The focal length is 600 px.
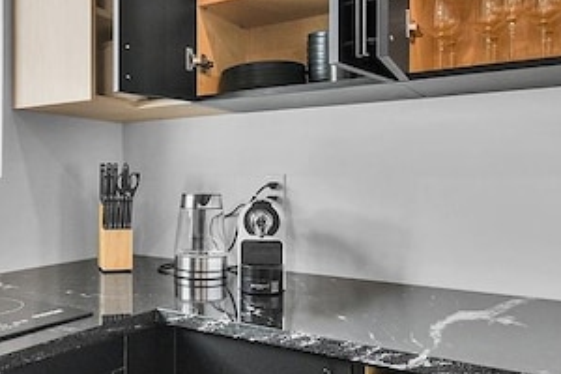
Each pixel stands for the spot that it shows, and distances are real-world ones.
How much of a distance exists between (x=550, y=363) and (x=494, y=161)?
692 mm

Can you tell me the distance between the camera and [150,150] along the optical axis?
216 cm

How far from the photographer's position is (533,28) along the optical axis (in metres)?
1.61

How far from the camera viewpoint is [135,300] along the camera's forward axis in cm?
144

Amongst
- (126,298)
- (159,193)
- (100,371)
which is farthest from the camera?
(159,193)

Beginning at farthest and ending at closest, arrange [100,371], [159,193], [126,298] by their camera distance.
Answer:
[159,193]
[126,298]
[100,371]

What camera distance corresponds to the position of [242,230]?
199cm

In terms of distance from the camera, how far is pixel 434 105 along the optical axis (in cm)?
176

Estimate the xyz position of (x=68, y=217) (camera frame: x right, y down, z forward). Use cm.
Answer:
(-73, 11, 198)

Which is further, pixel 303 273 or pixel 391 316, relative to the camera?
pixel 303 273

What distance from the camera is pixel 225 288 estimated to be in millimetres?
1630

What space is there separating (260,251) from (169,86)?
19.4 inches

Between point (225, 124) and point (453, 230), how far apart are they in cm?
76

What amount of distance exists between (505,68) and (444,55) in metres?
0.28

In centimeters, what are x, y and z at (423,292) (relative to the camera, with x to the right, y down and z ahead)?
(35, 27, 168)

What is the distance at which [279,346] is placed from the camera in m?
1.24

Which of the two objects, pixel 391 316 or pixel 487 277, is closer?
pixel 391 316

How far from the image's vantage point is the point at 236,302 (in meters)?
1.48

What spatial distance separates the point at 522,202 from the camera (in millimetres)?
1679

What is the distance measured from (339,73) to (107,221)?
2.86ft

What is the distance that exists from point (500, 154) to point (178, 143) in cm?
99

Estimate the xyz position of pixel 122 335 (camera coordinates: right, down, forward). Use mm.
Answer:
(-333, 311, 1238)

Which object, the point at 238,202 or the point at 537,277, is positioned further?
the point at 238,202
